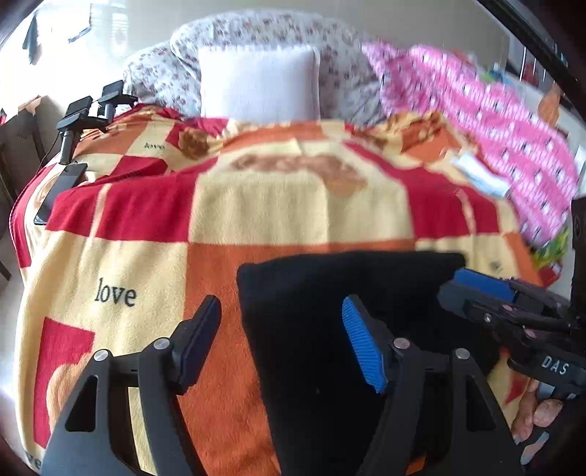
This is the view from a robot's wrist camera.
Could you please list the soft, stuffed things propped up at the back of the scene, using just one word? Pillows
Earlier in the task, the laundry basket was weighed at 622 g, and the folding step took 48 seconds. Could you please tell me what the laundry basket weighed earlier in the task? The laundry basket weighed 622 g.
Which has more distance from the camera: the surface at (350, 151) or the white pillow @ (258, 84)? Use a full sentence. Of the two, the white pillow @ (258, 84) and the surface at (350, 151), the farther is the white pillow @ (258, 84).
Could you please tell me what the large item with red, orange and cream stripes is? It is a blanket spread over a bed.
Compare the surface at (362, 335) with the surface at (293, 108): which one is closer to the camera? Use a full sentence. Between the surface at (362, 335) and the surface at (293, 108), the one that comes first in depth is the surface at (362, 335).
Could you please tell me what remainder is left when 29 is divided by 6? A remainder of 5
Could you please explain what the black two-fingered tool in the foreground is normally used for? It is normally used for gripping and moving objects.
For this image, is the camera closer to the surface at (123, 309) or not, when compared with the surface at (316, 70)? yes
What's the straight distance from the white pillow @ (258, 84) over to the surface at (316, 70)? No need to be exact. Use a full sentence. The distance of the white pillow @ (258, 84) from the surface at (316, 70) is about 9 inches.
